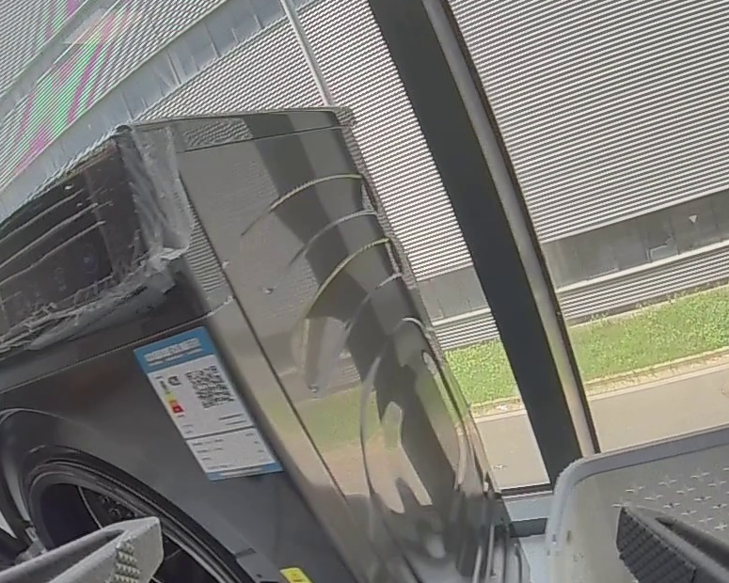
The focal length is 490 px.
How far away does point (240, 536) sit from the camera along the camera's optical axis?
261mm

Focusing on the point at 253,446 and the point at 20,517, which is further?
the point at 20,517

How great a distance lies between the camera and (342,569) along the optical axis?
0.244 m

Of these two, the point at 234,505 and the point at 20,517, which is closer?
the point at 234,505

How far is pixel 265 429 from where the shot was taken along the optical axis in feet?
0.725

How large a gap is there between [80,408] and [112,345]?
2.70 inches

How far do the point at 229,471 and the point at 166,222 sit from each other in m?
0.130

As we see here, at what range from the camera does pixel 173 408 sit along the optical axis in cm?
23.5

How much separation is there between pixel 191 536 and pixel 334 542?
104 mm

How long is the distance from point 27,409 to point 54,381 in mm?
57

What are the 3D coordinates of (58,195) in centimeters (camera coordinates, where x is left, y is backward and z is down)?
(15.0, -21.4, -4.6)

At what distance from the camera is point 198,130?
224mm

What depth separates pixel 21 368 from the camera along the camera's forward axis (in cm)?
27.4

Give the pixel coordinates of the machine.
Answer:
(241, 306)

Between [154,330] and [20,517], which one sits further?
[20,517]

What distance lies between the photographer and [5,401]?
0.301 metres

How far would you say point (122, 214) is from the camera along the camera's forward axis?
0.198 metres

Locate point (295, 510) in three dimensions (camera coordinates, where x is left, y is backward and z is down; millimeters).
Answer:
(35, -236, 111)
